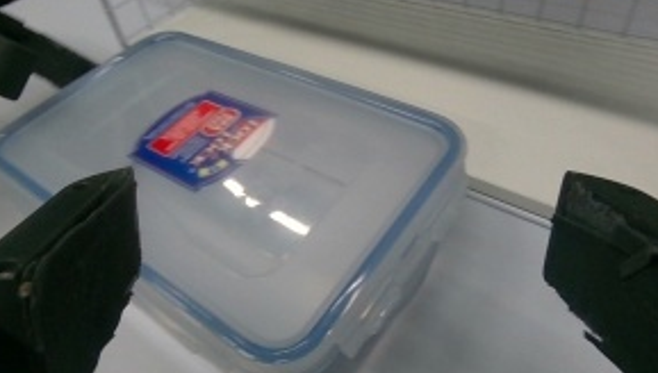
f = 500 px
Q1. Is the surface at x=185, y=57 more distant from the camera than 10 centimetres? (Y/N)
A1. Y

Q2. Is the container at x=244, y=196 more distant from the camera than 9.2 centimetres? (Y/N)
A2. Y

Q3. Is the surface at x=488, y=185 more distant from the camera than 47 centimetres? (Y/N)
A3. N

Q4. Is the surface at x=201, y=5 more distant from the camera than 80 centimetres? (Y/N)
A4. N

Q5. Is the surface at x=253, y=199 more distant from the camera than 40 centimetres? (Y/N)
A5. N

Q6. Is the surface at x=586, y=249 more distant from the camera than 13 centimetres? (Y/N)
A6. N

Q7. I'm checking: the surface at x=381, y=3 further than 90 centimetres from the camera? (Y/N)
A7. N

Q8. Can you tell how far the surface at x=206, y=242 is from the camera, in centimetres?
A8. 16.5 centimetres

